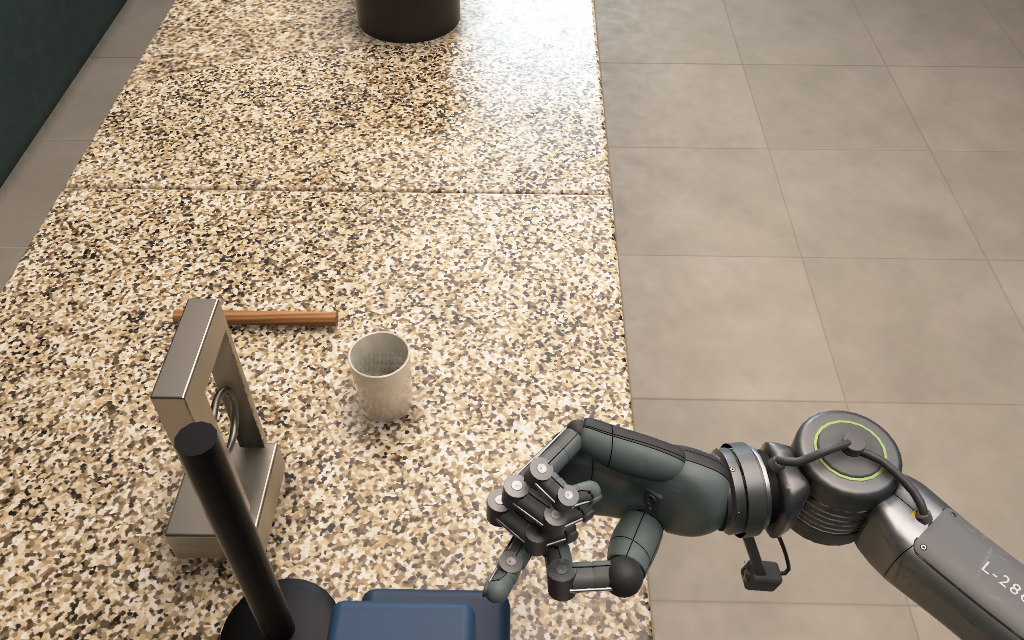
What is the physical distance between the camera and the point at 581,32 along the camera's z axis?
1.436 m

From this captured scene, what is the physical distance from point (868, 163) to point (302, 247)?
213.5 cm

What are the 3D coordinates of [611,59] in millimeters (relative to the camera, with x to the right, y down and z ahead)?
(350, -917, 3109)

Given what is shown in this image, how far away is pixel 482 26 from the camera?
1449 mm

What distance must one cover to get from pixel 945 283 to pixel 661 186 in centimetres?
81.2

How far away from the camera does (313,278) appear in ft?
3.398

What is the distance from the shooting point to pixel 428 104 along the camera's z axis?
129.0 cm

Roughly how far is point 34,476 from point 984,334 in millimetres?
2126

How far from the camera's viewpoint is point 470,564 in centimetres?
78.3

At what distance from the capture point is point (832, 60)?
122.25 inches

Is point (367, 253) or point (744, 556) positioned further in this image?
point (744, 556)

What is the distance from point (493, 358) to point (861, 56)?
269.3 cm

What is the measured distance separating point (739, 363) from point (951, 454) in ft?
1.633

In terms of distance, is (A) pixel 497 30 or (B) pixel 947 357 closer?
(A) pixel 497 30

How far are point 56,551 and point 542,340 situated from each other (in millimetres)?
510

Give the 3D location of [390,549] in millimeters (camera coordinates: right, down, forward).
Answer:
(-109, 206, 793)

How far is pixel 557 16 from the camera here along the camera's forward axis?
1472 mm

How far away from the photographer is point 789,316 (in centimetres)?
224.3

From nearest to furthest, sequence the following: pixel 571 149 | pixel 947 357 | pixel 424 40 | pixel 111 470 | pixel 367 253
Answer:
pixel 111 470 < pixel 367 253 < pixel 571 149 < pixel 424 40 < pixel 947 357

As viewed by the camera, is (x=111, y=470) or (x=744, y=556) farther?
(x=744, y=556)

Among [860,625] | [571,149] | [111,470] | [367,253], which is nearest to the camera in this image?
[111,470]

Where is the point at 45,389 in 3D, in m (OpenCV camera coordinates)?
(-0.486, 0.072, 0.920)

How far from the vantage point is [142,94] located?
130.8 centimetres
